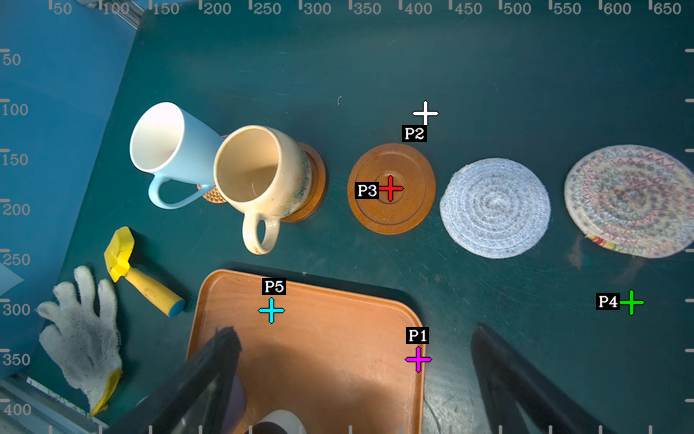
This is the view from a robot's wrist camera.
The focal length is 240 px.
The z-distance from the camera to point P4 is 23.1 cm.
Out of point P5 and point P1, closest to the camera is point P1.
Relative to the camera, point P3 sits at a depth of 30.7 cm.
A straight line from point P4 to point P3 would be 25.1 cm long.
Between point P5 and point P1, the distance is 18.8 cm.
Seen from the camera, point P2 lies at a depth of 32.2 cm.
